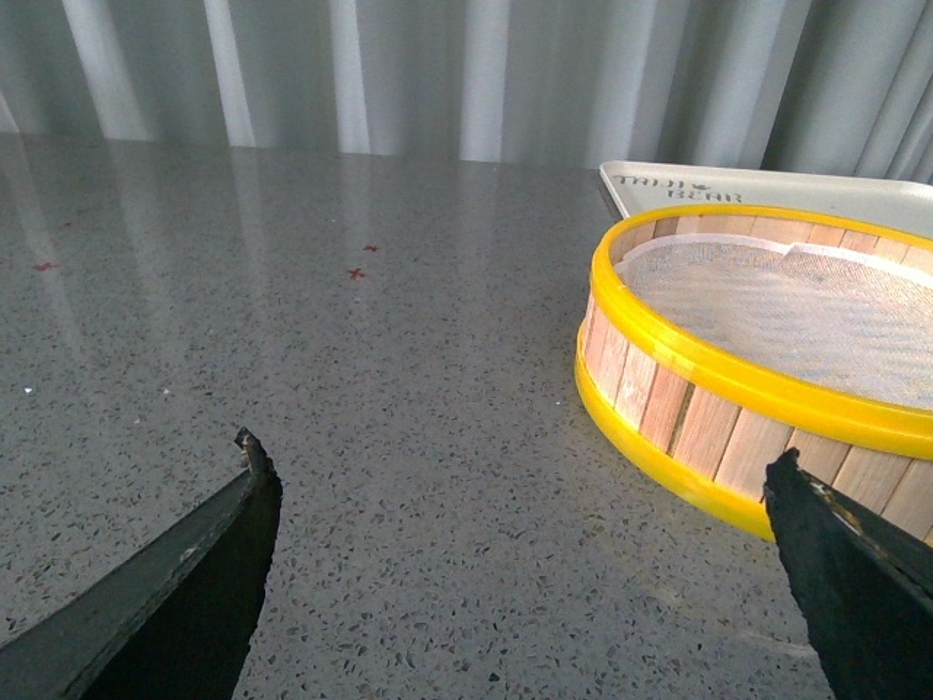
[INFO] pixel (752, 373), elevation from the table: 66 mm
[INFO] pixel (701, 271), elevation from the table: 33 mm
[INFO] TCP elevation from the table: 102 mm
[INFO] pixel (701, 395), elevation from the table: 50 mm
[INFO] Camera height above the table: 174 mm
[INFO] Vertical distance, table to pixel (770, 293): 30 mm
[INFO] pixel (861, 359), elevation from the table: 29 mm
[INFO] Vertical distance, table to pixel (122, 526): 0 mm
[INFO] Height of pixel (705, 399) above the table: 49 mm
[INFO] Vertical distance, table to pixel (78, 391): 0 mm
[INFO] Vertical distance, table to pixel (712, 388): 55 mm
